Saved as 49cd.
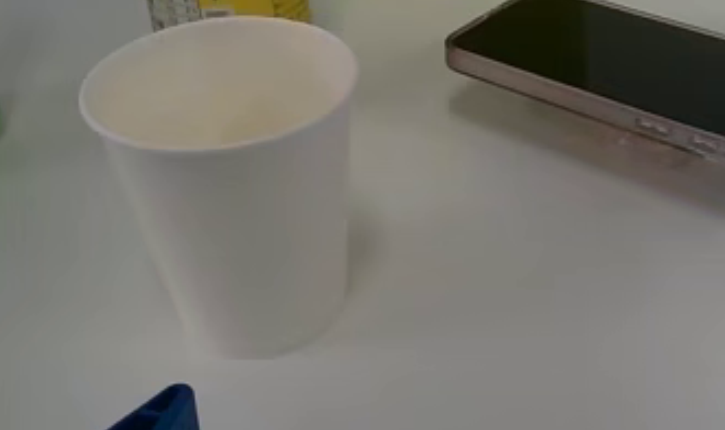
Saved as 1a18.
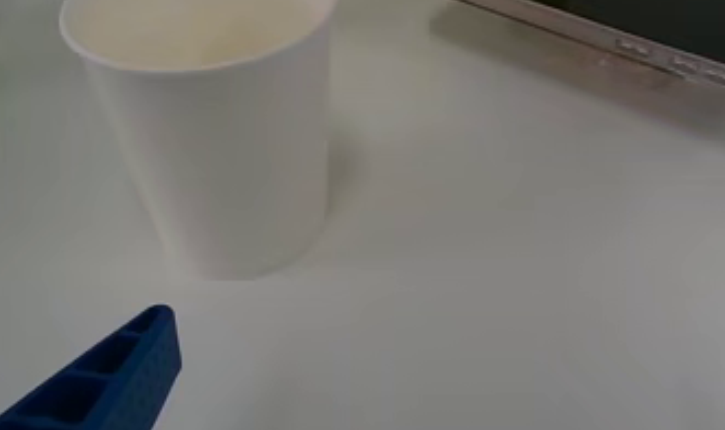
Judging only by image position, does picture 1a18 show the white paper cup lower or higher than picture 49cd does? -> Higher.
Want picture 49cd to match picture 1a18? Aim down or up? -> Down.
